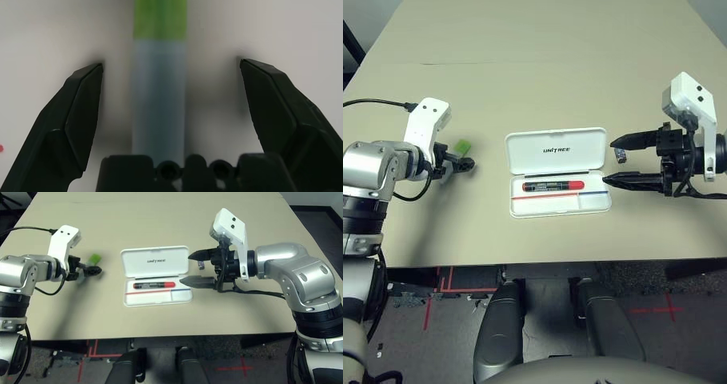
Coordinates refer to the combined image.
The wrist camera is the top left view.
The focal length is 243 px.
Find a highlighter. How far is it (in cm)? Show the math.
Pixel: (159, 67)
Edges: (131, 65), (186, 67)
Size in the image = √((186 - 131)² + (67 - 65)²) = 55 px
Actual size ≈ 2.8 cm
Distance = focal length × actual size / size in the image = 243 × 2.8 / 55 = 12.4 cm
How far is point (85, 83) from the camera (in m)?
0.099
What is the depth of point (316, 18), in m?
0.122
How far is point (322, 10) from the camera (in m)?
0.122
